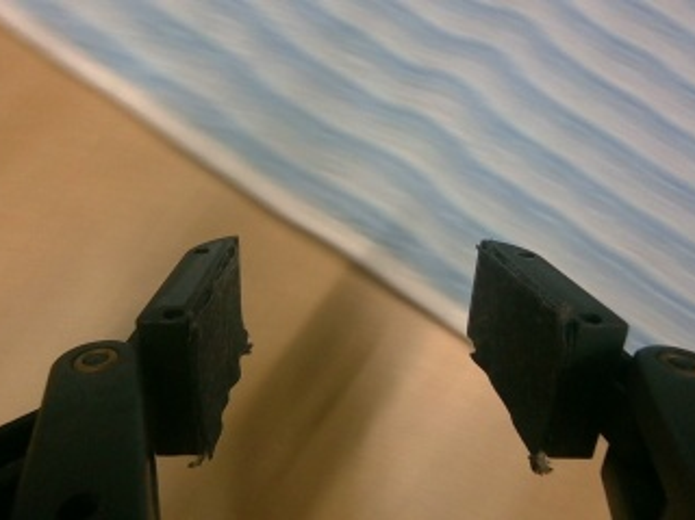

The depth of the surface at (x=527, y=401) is 3 inches.
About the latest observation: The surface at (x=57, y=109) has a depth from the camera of 6 inches.
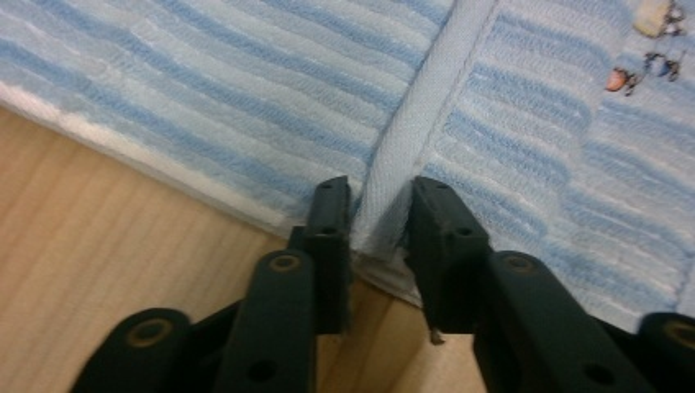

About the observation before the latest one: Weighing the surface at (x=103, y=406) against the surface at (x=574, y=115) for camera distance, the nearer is the surface at (x=103, y=406).
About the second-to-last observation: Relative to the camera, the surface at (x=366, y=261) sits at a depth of 6 inches.
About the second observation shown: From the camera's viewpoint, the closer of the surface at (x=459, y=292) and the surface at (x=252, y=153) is the surface at (x=459, y=292).
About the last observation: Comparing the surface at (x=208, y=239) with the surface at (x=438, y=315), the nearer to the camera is the surface at (x=438, y=315).
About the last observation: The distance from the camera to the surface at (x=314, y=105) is 5 inches.
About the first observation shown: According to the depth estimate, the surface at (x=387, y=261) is 6 inches from the camera.
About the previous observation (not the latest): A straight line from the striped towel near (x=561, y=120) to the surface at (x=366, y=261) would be 4 inches long.
